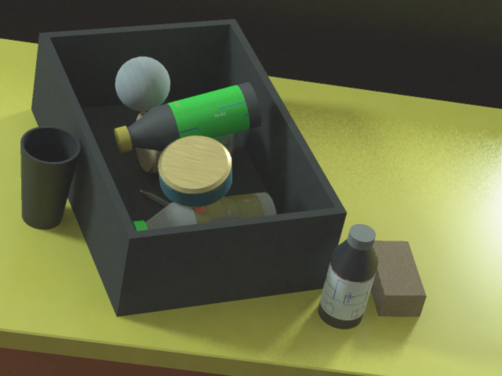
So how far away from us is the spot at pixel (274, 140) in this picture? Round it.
2.1m.
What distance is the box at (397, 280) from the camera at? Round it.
2.0m.
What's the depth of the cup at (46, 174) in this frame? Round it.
1.9m.
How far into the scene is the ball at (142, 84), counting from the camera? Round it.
2.0m.
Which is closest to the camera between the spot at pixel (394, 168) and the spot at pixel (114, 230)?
The spot at pixel (114, 230).
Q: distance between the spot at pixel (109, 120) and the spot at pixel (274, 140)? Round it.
0.2m.
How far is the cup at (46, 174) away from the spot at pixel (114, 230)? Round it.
0.1m.
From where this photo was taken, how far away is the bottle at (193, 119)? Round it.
2.0m.
